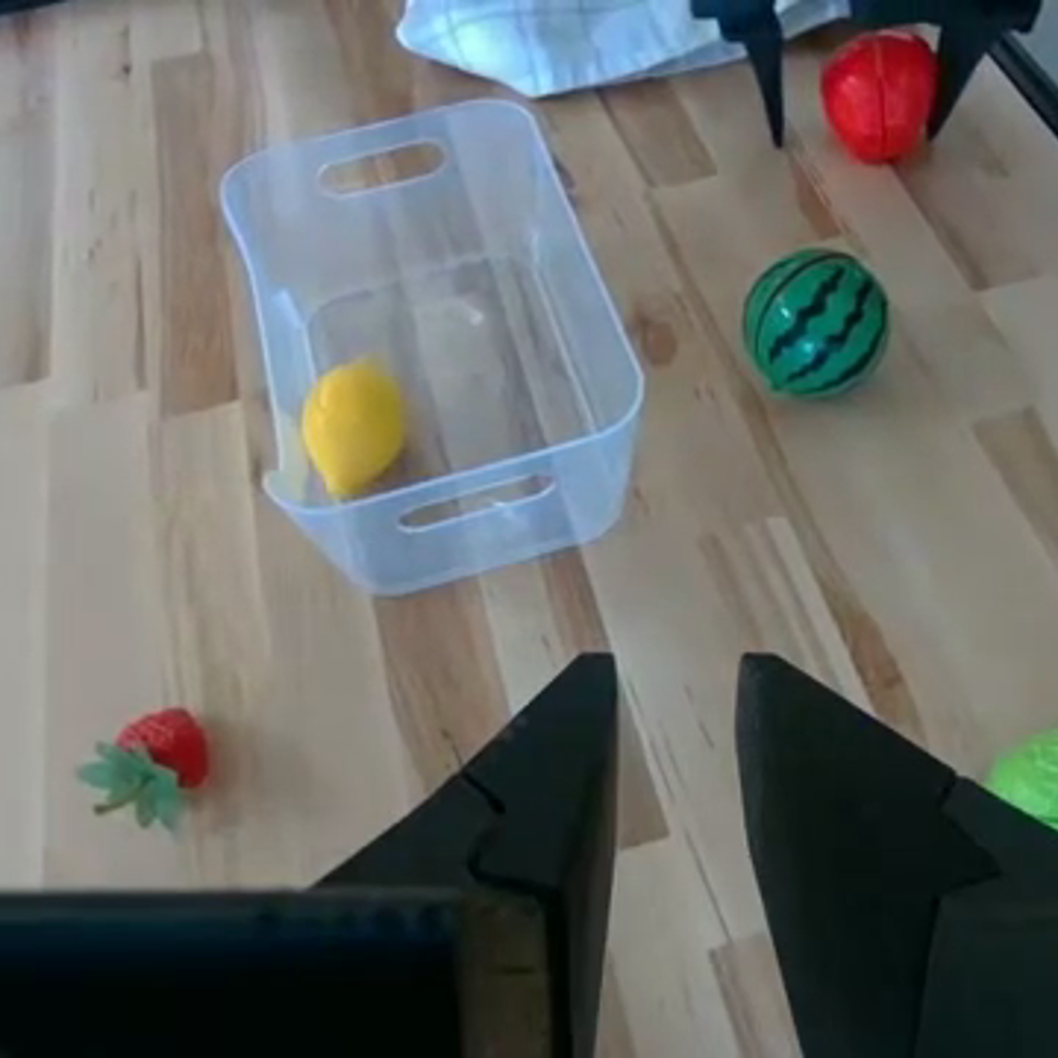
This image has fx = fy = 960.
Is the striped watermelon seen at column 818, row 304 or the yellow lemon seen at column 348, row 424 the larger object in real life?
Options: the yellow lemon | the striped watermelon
the striped watermelon
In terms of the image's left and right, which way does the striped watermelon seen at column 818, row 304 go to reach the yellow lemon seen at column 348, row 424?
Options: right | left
left
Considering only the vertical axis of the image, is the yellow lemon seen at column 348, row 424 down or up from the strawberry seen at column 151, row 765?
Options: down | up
up
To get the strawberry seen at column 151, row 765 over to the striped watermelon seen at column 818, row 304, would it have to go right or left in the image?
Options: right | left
right
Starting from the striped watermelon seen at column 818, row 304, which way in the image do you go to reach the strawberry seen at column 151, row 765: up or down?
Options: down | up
down
